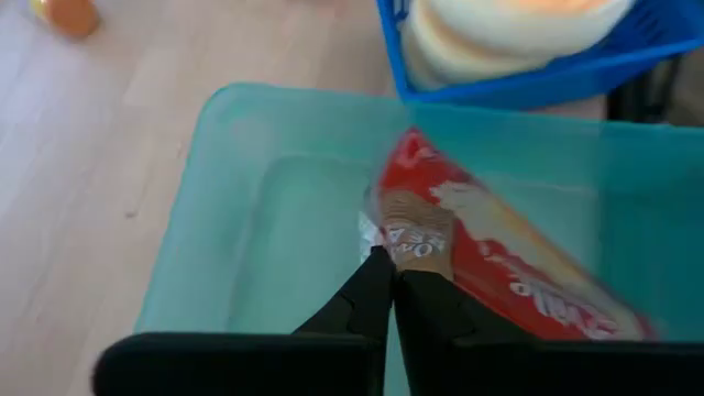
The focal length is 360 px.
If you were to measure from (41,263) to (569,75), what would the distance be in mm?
336

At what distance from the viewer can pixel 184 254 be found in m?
0.22

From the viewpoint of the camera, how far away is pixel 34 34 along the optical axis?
0.921ft

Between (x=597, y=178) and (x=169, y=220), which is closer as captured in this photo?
(x=597, y=178)

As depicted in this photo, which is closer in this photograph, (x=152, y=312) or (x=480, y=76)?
(x=480, y=76)

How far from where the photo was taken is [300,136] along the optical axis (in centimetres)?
24.1

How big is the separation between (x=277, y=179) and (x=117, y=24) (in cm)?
19.2

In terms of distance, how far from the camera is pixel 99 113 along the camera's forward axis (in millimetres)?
258

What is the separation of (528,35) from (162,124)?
0.771 feet

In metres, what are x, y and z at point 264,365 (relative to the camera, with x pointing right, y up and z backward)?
(-0.009, -0.016, -0.036)

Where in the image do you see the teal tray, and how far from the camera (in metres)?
(253,220), 0.228 metres

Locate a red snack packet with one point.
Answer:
[496, 264]

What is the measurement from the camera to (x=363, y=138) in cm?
23.2

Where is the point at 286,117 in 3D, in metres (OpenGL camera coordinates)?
(-0.047, 0.057, -0.242)

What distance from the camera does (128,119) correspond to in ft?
0.84

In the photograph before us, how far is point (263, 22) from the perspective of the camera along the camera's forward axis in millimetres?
272

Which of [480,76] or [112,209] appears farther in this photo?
[112,209]

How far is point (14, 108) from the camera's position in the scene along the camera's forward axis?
0.861 feet

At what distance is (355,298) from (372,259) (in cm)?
2.5
